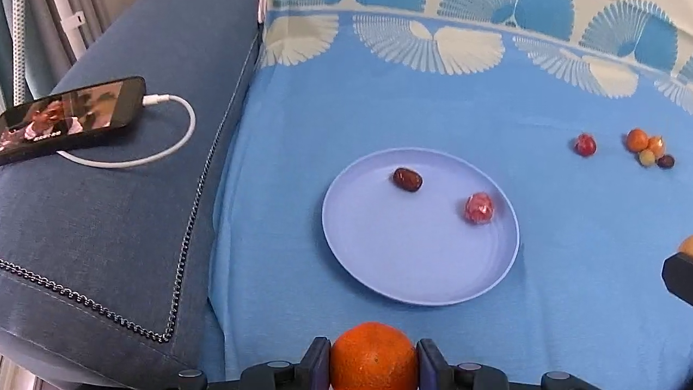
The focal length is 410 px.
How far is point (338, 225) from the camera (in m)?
0.397
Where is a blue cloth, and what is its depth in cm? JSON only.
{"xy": [582, 304], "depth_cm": 37.1}
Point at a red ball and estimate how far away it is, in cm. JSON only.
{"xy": [585, 145], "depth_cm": 49.0}
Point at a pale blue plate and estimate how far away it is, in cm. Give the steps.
Location: (407, 245)
Opposite edges: (325, 195), (515, 258)
Span in the image = √((515 - 325)² + (258 - 195)²) = 200 px
Physical span ≈ 19.7 cm
Depth = focal length × physical span / span in the image = 410 × 19.7 / 200 = 40.4 cm
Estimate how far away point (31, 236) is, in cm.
19.8
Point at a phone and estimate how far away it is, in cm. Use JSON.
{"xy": [77, 117], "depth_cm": 24.6}
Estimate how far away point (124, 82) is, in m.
0.276
